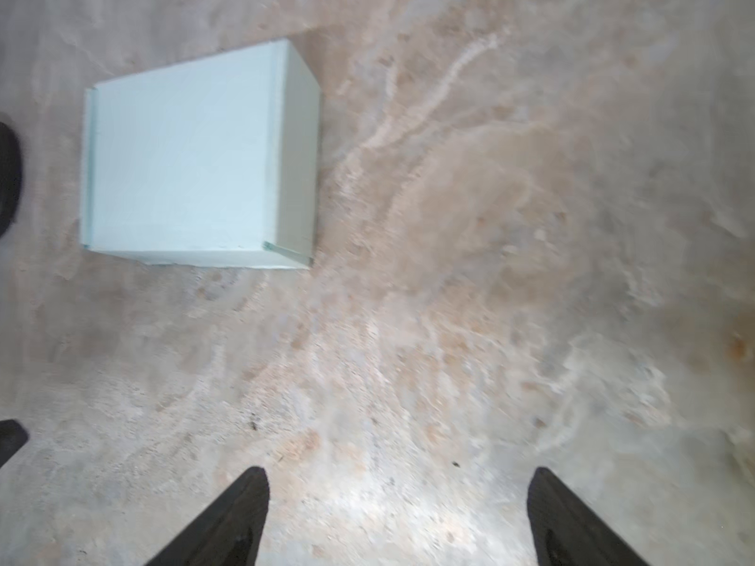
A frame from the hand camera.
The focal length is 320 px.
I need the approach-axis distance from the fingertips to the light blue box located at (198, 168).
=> 140 mm.
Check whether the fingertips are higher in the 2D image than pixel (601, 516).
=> Yes.
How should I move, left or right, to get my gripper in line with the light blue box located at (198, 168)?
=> Left.
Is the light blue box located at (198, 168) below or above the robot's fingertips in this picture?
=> Above.
